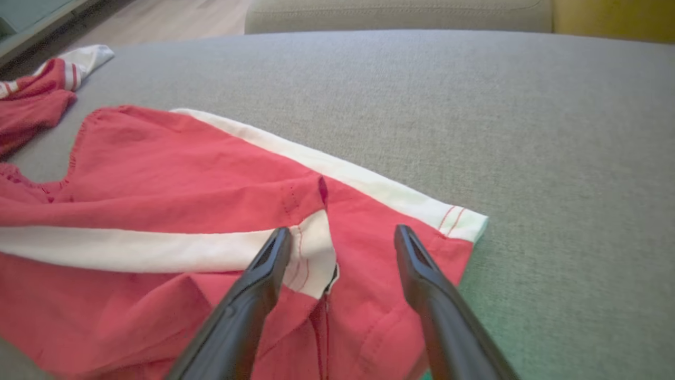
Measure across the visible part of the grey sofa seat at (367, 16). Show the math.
Physical size ≈ 52.8 cm
Edges: (247, 16), (551, 16)
Size in pixels = 551 − 247 = 304 px
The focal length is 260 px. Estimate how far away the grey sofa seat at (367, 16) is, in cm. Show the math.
Depth = focal length × physical size ÷ size in pixels = 260 × 52.8 ÷ 304 = 45.2 cm
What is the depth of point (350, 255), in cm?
12.5
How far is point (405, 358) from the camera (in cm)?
9.8
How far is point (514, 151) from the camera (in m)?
0.15
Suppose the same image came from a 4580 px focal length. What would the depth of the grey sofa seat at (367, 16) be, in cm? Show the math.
Depth = focal length × physical size ÷ size in pixels = 4580 × 52.8 ÷ 304 = 795.5 cm
